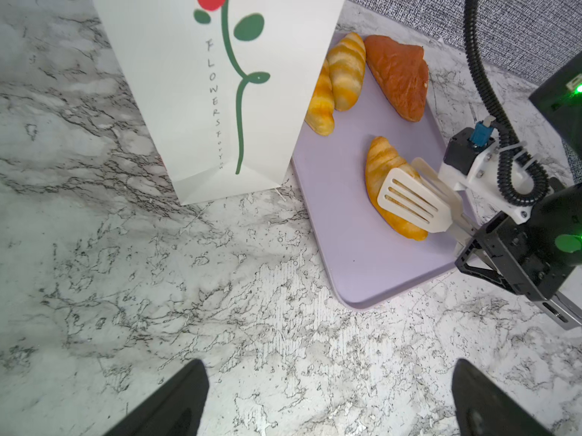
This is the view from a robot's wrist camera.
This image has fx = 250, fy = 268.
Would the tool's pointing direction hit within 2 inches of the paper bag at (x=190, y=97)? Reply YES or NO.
NO
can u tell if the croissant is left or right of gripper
right
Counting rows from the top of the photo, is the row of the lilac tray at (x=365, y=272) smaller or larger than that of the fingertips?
smaller
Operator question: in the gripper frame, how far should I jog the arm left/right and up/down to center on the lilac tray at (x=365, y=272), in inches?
right by 2.0, down by 3.9
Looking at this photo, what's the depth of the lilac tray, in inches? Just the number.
12.4
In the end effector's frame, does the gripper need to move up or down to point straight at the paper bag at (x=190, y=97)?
up
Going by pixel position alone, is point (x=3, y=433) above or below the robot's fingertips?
below
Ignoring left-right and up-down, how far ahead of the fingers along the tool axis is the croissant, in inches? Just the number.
10.4
